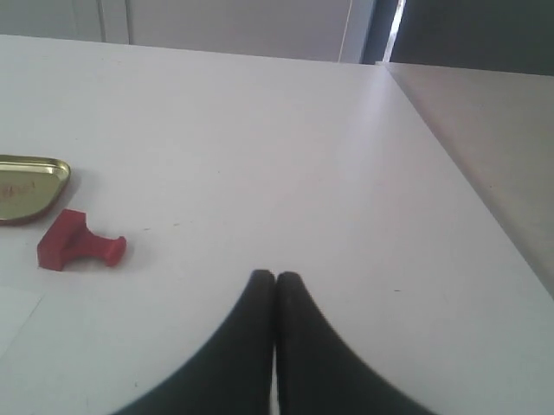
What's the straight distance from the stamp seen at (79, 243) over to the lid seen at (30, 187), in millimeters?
104 mm.

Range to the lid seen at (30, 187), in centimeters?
38.8 cm.

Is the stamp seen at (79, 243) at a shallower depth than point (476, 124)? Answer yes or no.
Yes.

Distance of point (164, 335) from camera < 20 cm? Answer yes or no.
No.

